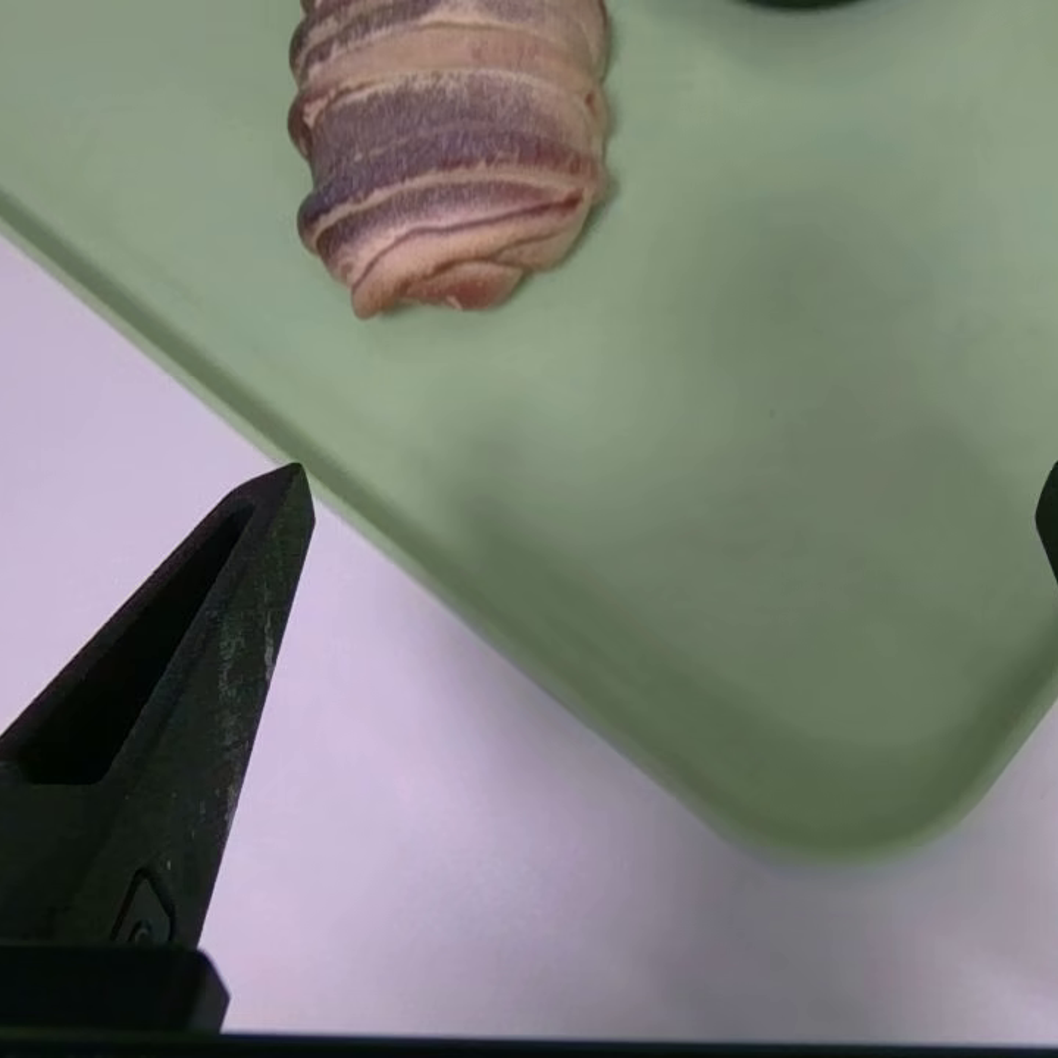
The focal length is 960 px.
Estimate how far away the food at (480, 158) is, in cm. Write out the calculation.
Real size ≈ 6.2 cm
Endpoints: (307, 158), (601, 158)
Size in the image = 601 - 307 = 294 px
Depth = focal length × real size / size in the image = 960 × 6.2 / 294 = 20.2 cm
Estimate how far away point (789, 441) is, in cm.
20.0
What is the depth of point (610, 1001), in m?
0.187
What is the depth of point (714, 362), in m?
0.207
